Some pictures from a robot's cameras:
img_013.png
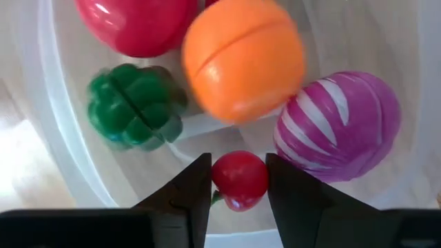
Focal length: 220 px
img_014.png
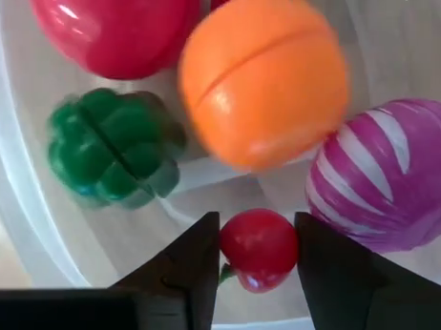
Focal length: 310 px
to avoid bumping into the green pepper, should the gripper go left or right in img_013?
right
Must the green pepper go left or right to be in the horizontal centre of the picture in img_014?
right
